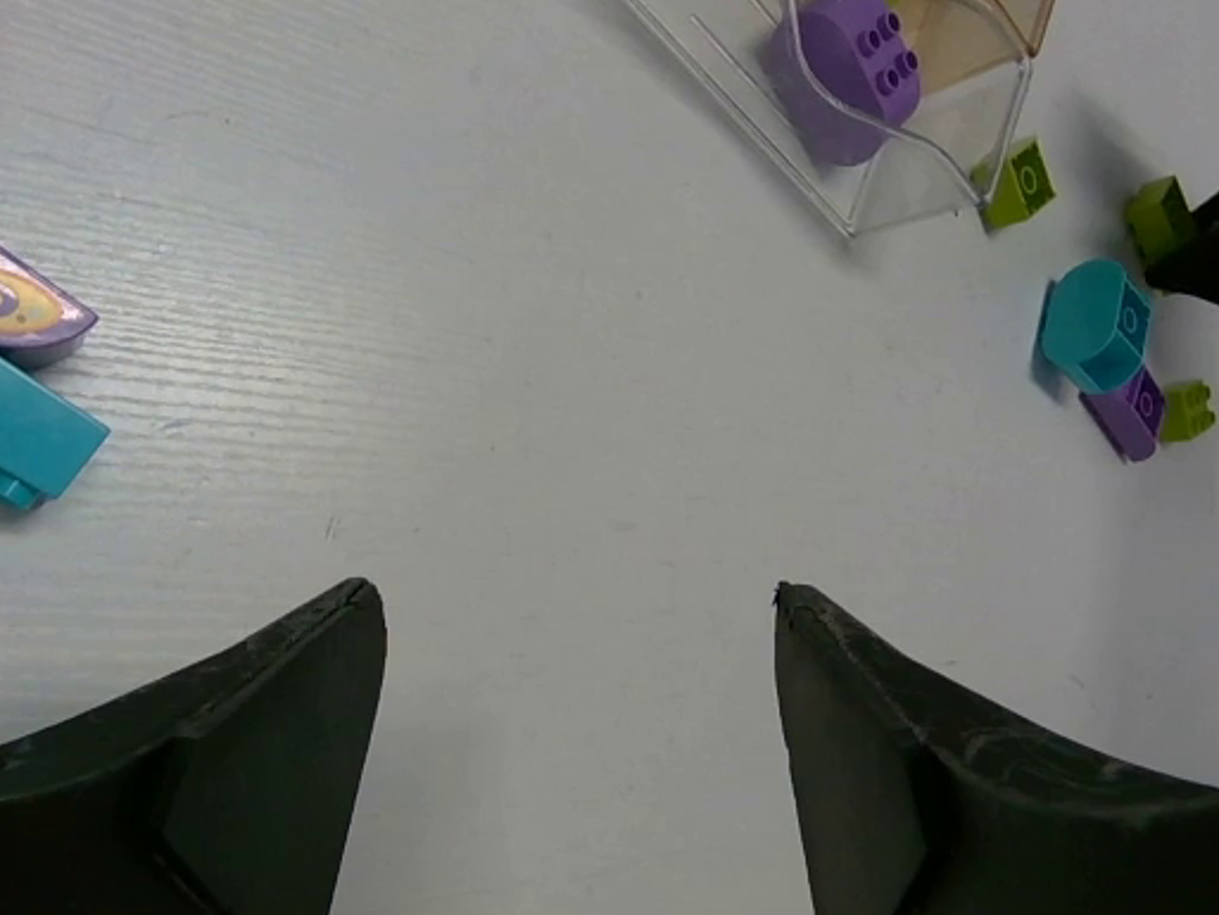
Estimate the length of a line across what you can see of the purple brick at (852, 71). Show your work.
Actual size ≈ 5.2 cm
Endpoints: (787, 112), (904, 39)
Size in pixels = √((904 - 787)² + (112 - 39)²) = 138 px
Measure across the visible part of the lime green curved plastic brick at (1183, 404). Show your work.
Actual size ≈ 3.4 cm
Endpoints: (1181, 383), (1189, 440)
Size in pixels = √((1189 - 1181)² + (440 - 383)²) = 58 px
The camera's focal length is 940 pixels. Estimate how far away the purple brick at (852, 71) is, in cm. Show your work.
Depth = focal length · actual size / size in pixels = 940 · 5.2 / 138 = 35.4 cm
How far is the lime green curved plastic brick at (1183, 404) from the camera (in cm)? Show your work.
Depth = focal length · actual size / size in pixels = 940 · 3.4 / 58 = 55.1 cm
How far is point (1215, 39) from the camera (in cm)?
66.4
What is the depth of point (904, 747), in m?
0.08
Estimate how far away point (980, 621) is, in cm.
45.0
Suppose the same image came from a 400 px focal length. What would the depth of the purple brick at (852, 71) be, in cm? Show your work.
Depth = focal length · actual size / size in pixels = 400 · 5.2 / 138 = 15.1 cm
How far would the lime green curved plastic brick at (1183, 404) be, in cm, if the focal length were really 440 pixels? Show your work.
Depth = focal length · actual size / size in pixels = 440 · 3.4 / 58 = 25.8 cm
